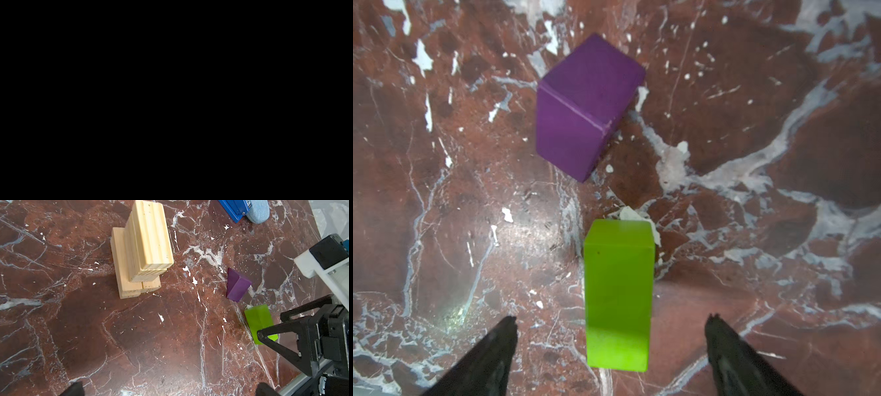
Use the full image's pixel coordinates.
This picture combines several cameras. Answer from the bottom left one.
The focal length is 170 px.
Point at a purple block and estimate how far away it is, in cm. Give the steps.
Position in the image: (236, 284)
Edges: (226, 296), (240, 274)
Size in the image = sqrt((240 - 226)^2 + (296 - 274)^2) = 26 px
Actual size: about 4.3 cm
Distance from the camera = focal length * actual size / size in the image = 170 * 4.3 / 26 = 28.1 cm
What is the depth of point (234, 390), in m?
0.274
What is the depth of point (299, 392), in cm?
32.8
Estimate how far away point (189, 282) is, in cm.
27.6
